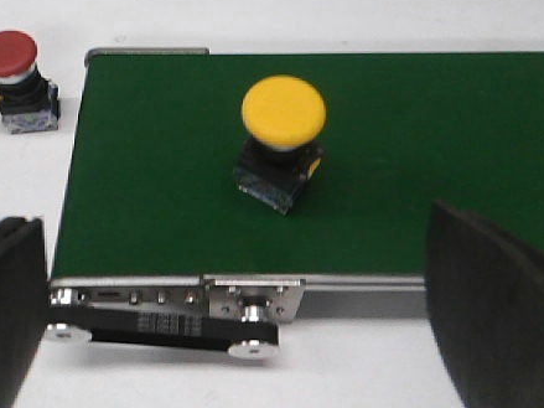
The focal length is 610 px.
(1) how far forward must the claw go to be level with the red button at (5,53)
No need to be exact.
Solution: About 28 centimeters
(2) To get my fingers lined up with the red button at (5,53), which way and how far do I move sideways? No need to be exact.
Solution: Left by 14 centimeters
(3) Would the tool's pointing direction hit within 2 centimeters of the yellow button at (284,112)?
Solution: No
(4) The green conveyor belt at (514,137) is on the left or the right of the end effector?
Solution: Right
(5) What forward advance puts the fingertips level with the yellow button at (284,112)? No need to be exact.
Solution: About 17 centimeters
